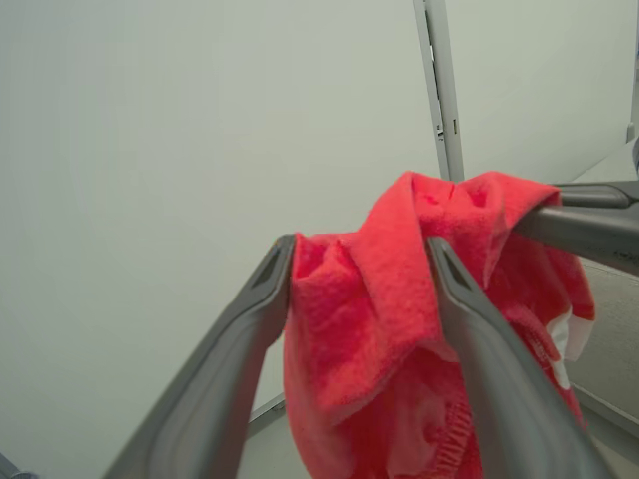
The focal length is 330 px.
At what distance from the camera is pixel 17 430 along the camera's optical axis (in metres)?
0.49

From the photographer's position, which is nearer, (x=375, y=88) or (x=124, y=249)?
(x=124, y=249)

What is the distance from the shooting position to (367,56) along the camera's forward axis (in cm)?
57.3

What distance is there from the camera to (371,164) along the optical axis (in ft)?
2.10

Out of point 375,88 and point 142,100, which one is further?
point 375,88

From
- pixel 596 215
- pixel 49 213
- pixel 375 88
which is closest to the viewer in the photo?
pixel 596 215

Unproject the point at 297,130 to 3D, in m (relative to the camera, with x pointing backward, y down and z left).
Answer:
(-0.555, -0.183, 0.036)

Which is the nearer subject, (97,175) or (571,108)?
(97,175)

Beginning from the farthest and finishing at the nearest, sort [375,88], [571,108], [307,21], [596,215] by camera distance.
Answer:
1. [571,108]
2. [375,88]
3. [307,21]
4. [596,215]

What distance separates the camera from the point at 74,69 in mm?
401

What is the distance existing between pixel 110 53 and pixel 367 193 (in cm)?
45.0

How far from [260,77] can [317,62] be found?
0.10m

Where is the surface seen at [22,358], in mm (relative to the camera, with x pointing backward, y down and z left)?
(-471, 164, 406)

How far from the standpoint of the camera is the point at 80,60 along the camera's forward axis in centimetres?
40.0

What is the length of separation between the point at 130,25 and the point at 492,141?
2.466ft

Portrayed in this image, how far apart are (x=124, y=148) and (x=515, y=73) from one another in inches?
32.63

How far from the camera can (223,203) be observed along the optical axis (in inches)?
21.12

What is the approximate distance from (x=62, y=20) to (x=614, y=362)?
0.80m

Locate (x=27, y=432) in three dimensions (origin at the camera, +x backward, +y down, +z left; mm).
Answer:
(-498, 283, 426)

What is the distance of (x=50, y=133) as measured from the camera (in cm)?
41.1

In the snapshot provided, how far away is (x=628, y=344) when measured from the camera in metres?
0.37

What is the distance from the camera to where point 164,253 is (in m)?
0.52

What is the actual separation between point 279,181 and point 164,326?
0.971 feet
